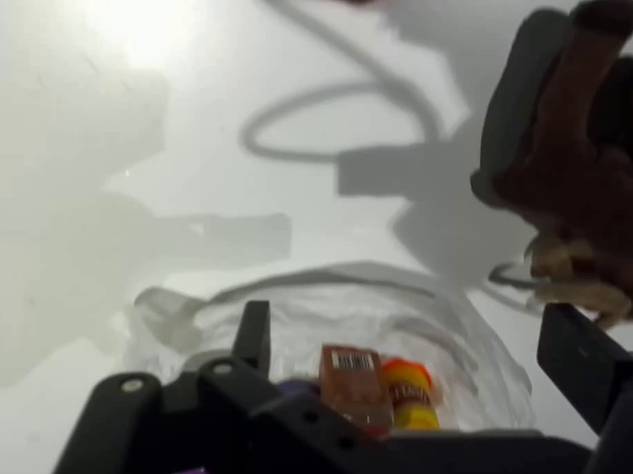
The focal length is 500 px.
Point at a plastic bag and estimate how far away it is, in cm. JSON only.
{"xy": [332, 308], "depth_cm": 33.3}
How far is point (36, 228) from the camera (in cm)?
34.3
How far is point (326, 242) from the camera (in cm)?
35.9
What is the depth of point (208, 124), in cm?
31.9
